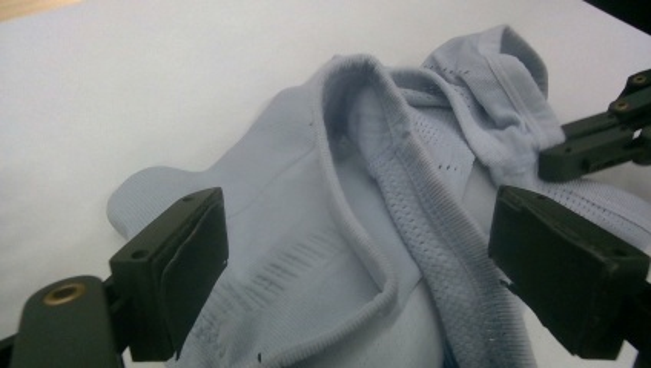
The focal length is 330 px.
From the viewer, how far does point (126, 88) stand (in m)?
0.235

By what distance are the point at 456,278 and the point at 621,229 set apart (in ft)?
0.525

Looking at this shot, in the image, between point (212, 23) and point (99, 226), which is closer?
point (99, 226)

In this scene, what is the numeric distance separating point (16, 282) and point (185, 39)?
0.202m

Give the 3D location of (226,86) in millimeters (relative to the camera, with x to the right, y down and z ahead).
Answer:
(-75, -73, 250)

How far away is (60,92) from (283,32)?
173 mm

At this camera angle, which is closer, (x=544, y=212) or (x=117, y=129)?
(x=544, y=212)

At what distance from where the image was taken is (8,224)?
0.582ft

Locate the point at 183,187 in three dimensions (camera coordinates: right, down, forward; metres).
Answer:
(-0.079, 0.002, 0.186)

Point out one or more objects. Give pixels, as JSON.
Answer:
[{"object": "garment", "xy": [338, 253]}]

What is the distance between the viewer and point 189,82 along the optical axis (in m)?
0.247

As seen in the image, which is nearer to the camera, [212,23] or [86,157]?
[86,157]

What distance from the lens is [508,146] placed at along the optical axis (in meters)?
0.183

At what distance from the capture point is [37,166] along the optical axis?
19.6cm

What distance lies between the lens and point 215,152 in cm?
22.0

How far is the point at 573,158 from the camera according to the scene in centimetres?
17.1

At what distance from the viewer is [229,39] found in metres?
0.277

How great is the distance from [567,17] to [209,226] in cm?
48.0
